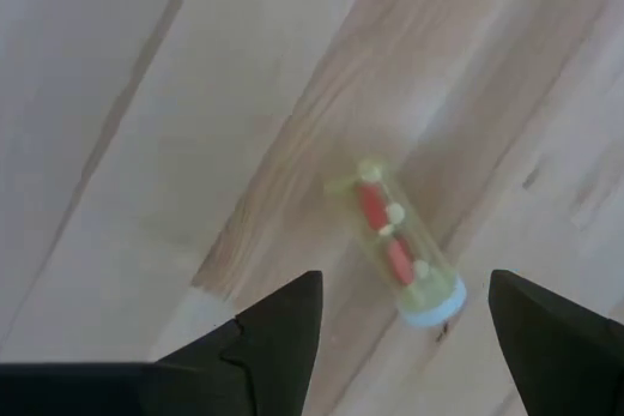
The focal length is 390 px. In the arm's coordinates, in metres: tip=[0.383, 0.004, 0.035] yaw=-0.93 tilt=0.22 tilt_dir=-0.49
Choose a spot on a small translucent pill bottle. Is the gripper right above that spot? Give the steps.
Small translucent pill bottle: at (399, 246)
Spot straight below the gripper: (374, 234)
Gap right in the picture ≈ 0.010 m
Gap up in the picture ≈ -0.005 m
Picture right, in the arm's axes = (cos(yaw), sin(yaw)) = (cos(-0.93), sin(-0.93)) = (0.598, -0.802)
Picture up, in the arm's axes = (-sin(yaw), cos(yaw)) = (0.802, 0.598)
Move = gap right × picture right + gap up × picture up = 0.010 × (0.598, -0.802) + (-0.005) × (0.802, 0.598) = (0.002, -0.011) m
Target = tip + move = (0.383, 0.004) + (0.002, -0.011) = (0.385, -0.007) m
Distance to move = √(0.002² + (-0.011)²) = 0.011 m
Lined up (within 0.02 m)? 0.011 < 0.02, so yes
